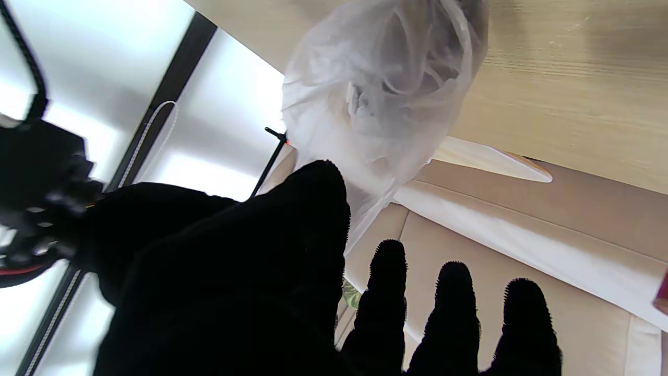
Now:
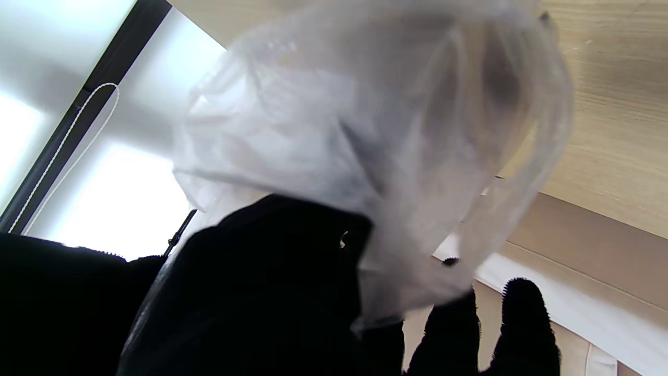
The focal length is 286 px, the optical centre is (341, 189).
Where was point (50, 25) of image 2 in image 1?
[122, 56]
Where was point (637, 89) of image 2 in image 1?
[640, 55]
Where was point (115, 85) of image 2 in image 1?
[173, 103]
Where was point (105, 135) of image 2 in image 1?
[169, 146]
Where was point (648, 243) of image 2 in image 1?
out of view
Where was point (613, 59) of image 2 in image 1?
[613, 30]
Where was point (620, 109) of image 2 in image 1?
[630, 75]
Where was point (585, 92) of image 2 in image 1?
[595, 63]
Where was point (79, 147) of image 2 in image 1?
[147, 159]
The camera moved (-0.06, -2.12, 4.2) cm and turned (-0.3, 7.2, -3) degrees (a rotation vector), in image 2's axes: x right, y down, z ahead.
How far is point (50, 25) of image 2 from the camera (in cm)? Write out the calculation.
Match in image 1: (122, 56)
Lens distortion: too large to triangulate
Depth by eye: about 59.1 cm
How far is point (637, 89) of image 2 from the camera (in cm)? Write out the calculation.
Match in image 1: (640, 55)
Lens distortion: too large to triangulate
Depth by eye: about 18.1 cm
